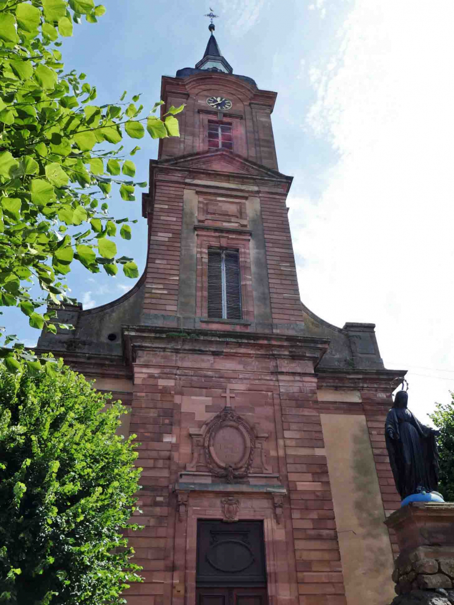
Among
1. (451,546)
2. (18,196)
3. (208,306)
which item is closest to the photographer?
(18,196)

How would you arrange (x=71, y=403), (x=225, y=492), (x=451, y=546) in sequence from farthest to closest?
1. (x=225, y=492)
2. (x=71, y=403)
3. (x=451, y=546)

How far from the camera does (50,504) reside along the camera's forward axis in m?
7.58

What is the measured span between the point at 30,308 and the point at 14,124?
6.68 ft

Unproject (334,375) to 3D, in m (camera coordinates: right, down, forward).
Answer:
(3.16, 2.13, 14.76)

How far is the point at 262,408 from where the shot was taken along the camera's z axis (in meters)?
13.0

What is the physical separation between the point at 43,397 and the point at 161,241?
309 inches

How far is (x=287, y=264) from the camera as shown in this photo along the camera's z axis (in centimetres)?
1612

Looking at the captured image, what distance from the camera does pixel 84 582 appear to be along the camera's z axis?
7.59 m

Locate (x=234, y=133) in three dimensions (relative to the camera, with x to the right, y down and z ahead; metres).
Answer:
(0.31, -6.75, 20.19)

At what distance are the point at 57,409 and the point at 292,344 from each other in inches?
273

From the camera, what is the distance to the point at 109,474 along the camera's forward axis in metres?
8.94

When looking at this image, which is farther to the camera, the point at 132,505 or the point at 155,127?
the point at 132,505

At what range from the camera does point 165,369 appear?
1300 cm

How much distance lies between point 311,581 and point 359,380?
586 cm

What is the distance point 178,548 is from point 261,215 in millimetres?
10701

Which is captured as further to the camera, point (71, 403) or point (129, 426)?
point (129, 426)

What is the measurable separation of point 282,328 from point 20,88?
10.4 metres

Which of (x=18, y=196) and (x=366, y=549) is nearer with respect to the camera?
(x=18, y=196)

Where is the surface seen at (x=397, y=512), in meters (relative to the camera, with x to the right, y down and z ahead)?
(2.73, 3.37, 8.09)

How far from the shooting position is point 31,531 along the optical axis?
7.58m

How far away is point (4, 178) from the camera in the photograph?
196 inches

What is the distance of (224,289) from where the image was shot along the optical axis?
602 inches
